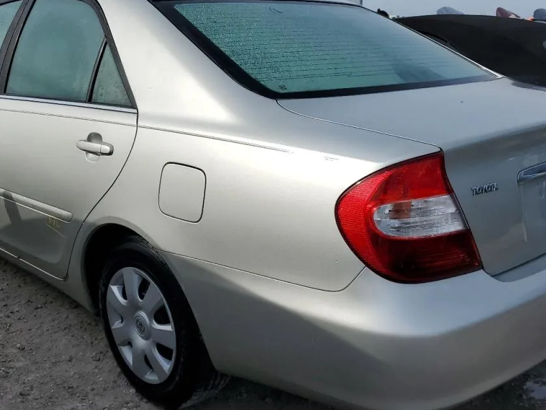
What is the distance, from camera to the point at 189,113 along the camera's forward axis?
2155 millimetres

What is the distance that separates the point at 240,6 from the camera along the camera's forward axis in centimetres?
267

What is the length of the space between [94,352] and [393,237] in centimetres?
175

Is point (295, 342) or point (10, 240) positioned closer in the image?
point (295, 342)

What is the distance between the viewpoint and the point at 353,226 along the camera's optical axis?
5.67ft

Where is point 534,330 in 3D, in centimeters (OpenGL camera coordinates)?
(75, -36, -195)

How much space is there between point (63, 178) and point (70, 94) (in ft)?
1.16

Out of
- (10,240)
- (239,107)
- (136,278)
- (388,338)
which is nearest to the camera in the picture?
(388,338)

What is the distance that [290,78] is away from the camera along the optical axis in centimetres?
222

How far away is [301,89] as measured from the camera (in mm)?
2163

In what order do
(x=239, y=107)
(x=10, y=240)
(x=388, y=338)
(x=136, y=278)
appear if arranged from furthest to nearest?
(x=10, y=240) > (x=136, y=278) > (x=239, y=107) > (x=388, y=338)

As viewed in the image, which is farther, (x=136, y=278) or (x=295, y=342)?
(x=136, y=278)

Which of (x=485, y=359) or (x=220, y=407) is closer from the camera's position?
(x=485, y=359)

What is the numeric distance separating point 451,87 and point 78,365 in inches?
73.9

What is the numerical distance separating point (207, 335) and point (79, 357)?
1.03 meters

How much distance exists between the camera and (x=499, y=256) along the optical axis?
74.6 inches

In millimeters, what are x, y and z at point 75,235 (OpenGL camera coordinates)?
(-763, -118, -2599)

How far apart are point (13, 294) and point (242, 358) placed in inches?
76.4

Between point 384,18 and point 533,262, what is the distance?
154cm

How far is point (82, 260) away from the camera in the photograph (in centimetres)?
263

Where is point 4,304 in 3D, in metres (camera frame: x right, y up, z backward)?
(-1.37, -0.51, -3.43)

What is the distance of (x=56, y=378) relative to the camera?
9.04ft

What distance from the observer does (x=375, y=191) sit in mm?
1707
